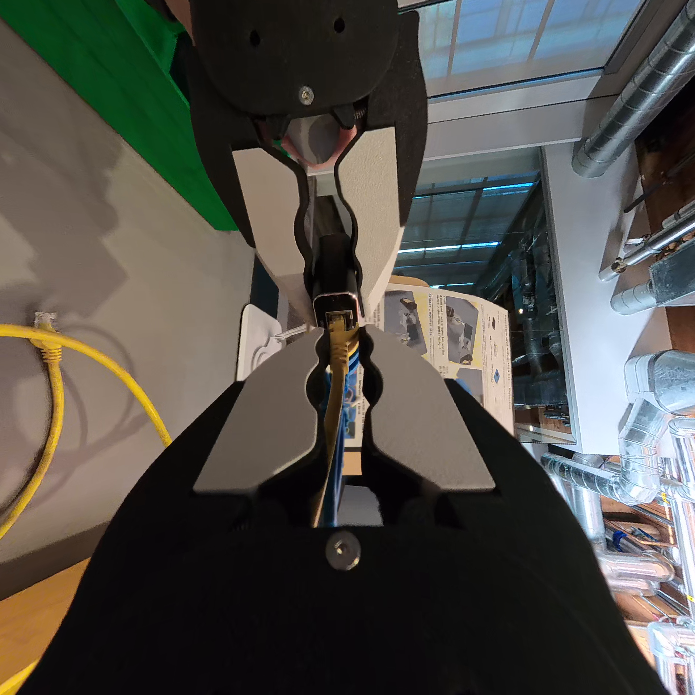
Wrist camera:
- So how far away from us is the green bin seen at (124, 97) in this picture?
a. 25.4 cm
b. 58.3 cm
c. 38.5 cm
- a.
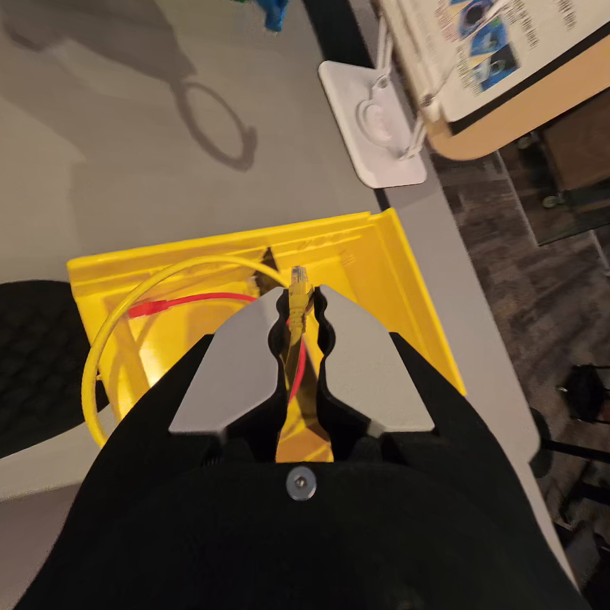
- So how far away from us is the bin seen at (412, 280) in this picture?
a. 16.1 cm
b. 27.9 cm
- b.
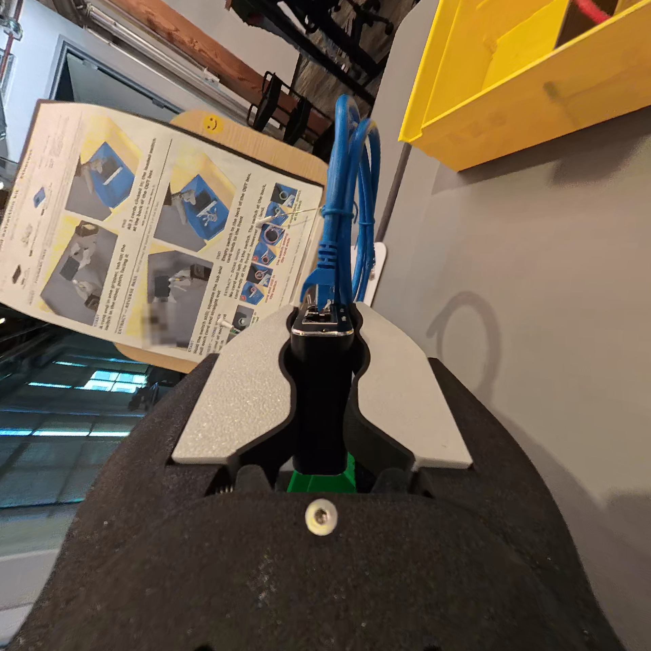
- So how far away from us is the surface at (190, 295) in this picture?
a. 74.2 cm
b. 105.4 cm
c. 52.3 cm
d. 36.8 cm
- d.
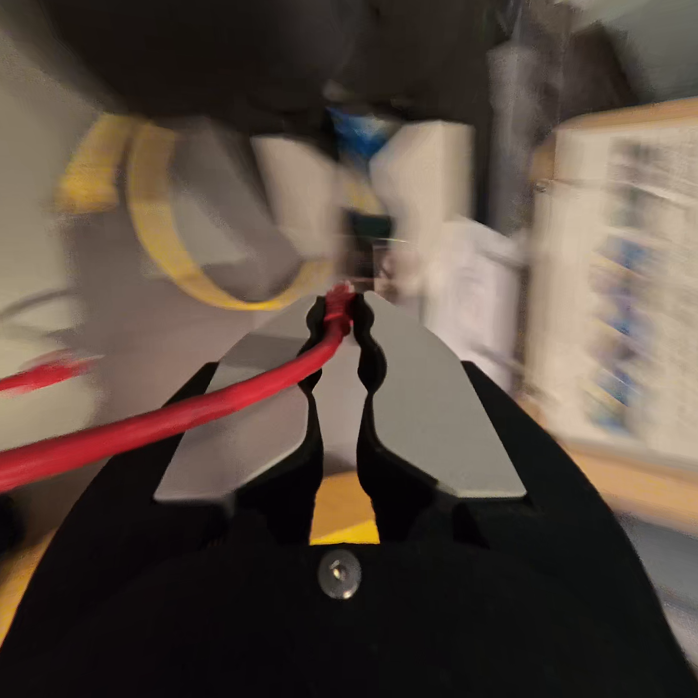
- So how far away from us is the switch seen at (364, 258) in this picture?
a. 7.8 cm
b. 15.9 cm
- b.
